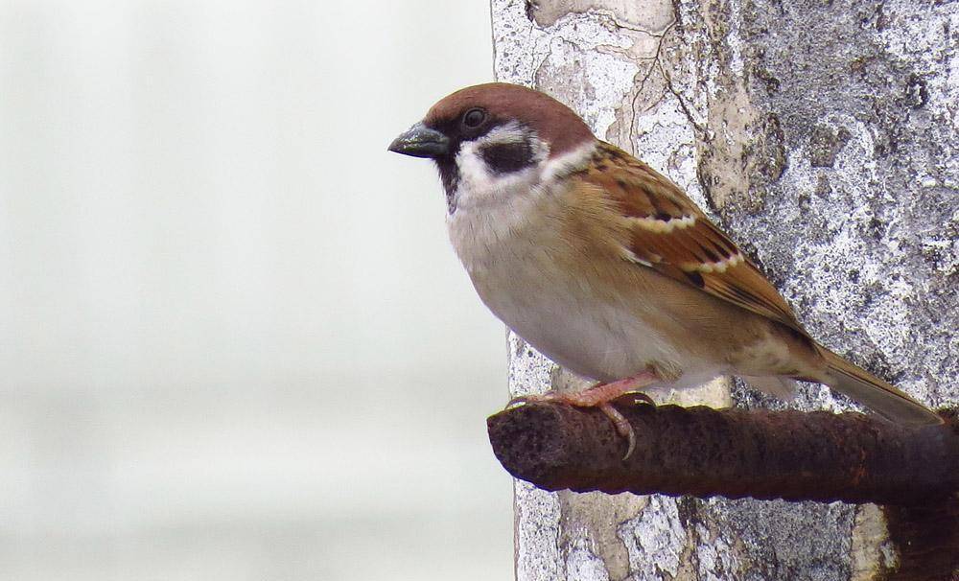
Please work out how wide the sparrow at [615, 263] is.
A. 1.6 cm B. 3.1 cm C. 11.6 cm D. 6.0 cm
D.
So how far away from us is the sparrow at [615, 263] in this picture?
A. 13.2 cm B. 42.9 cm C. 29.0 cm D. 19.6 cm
B.
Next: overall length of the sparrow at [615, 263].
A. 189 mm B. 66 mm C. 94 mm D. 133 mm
D.
